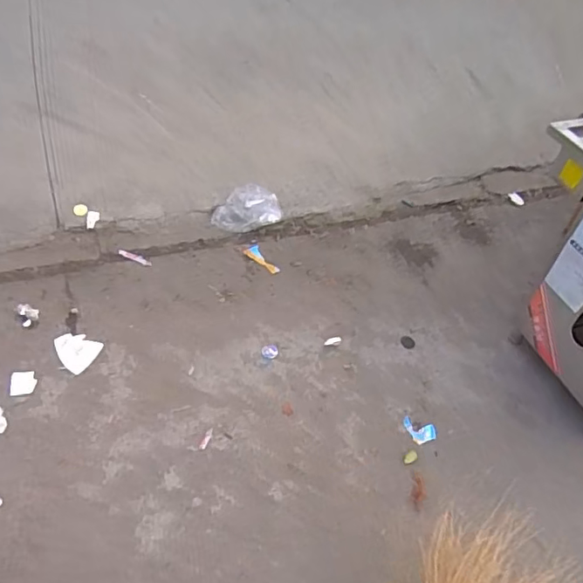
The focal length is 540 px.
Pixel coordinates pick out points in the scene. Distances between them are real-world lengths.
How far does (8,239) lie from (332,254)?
1.118m

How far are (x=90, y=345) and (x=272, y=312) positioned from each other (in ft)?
1.828

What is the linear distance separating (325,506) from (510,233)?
1.318 meters

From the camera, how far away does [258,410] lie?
57.36 inches

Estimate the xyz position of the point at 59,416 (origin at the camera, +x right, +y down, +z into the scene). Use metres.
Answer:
(-0.595, 0.321, 1.388)

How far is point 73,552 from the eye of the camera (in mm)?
1165

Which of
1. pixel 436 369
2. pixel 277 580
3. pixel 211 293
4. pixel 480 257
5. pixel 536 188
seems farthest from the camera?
pixel 536 188

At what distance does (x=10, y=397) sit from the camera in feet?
4.613

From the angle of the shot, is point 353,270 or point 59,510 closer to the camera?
point 59,510

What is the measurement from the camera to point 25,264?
1787 millimetres

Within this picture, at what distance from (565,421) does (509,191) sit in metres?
1.113

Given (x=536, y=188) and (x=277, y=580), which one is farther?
(x=536, y=188)

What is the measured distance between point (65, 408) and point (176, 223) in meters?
0.766

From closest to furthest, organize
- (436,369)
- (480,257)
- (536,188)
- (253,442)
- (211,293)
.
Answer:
1. (253,442)
2. (436,369)
3. (211,293)
4. (480,257)
5. (536,188)

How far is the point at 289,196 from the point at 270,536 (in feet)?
4.343

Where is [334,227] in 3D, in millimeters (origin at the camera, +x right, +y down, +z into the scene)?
(160, -237, 2001)

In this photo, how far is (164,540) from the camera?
1.199 metres

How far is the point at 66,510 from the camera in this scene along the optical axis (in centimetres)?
123.1

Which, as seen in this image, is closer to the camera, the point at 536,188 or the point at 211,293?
the point at 211,293

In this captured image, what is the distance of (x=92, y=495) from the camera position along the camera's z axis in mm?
1258

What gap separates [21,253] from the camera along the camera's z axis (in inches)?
71.19

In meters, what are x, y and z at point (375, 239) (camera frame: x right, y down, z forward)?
(0.311, -0.192, 1.995)

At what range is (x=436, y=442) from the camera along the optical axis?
1.421 metres
